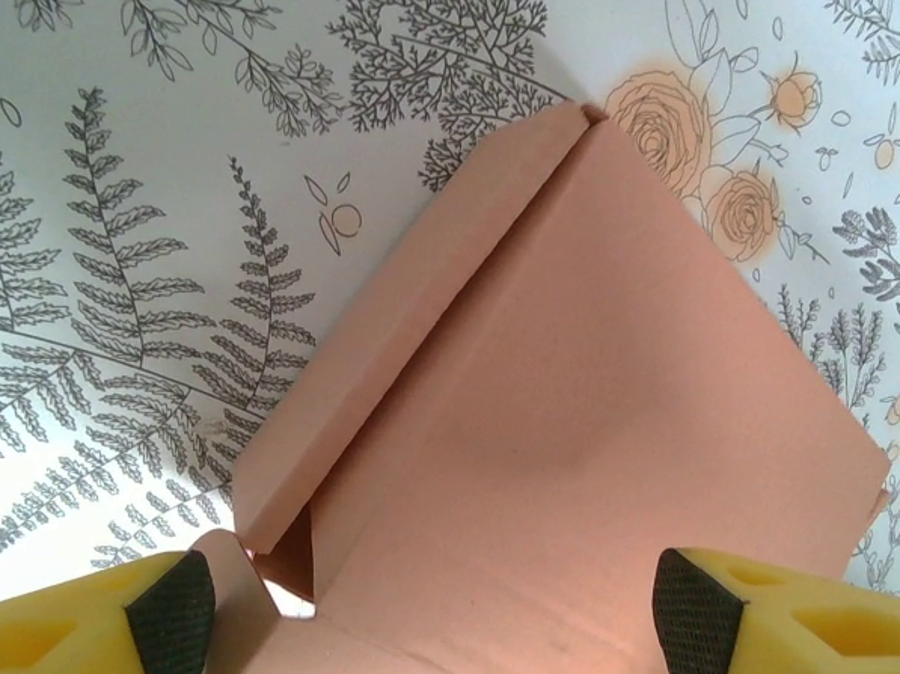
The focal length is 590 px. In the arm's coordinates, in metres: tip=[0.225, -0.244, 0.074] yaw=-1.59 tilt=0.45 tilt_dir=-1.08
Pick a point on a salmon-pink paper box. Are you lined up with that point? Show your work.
Salmon-pink paper box: at (557, 395)
Where the gripper would land: (417, 555)
Gap right in the image ~ 0.030 m
Gap up in the image ~ 0.023 m
Image right, in the arm's axes = (cos(yaw), sin(yaw)) = (cos(-1.59), sin(-1.59)) = (-0.019, -1.000)
Image up, in the arm's axes = (-sin(yaw), cos(yaw)) = (1.000, -0.019)
Move = gap right * image right + gap up * image up = 0.030 * (-0.019, -1.000) + 0.023 * (1.000, -0.019) = (0.022, -0.030) m
New position = tip + move = (0.225, -0.244) + (0.022, -0.030) = (0.247, -0.274) m
Distance to move = sqrt(0.022**2 + (-0.030)**2) = 0.037 m
Lined up (within 0.02 m)? 0.037 >= 0.02, so no
